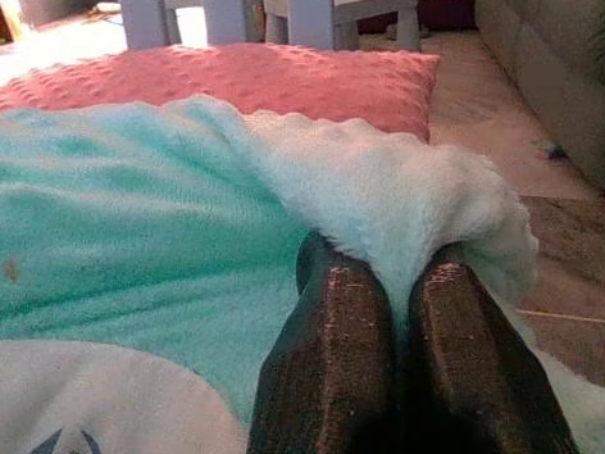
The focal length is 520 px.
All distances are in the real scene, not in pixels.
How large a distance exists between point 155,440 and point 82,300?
0.035m

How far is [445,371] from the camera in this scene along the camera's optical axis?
2.47 inches

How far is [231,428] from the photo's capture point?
0.314 feet

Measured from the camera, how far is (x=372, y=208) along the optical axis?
0.081 meters

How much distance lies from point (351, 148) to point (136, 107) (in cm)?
7.1

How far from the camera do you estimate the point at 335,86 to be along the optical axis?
39.7 cm

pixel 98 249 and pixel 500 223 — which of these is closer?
pixel 500 223

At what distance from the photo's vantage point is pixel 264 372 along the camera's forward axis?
6.8 cm

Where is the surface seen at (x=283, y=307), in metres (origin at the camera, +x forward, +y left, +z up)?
(0.108, 0.004, -0.016)

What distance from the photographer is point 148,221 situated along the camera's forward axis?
0.115m

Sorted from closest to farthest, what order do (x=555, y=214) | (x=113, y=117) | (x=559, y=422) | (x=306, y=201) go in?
(x=559, y=422) → (x=306, y=201) → (x=113, y=117) → (x=555, y=214)

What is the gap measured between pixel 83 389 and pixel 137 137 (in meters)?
0.060

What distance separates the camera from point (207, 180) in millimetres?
120

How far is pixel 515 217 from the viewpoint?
4.06 inches

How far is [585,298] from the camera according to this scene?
0.734 m

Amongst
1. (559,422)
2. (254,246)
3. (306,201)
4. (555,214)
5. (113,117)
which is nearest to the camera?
(559,422)

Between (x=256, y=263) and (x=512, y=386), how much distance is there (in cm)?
6.5

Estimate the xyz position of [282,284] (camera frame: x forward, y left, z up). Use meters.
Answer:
(0.112, 0.004, -0.012)

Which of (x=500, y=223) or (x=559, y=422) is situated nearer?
(x=559, y=422)

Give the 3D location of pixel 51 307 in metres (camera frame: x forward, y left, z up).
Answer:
(0.116, 0.053, -0.017)

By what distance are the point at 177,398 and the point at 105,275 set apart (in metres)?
0.032

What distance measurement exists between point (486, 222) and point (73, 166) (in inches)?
3.75
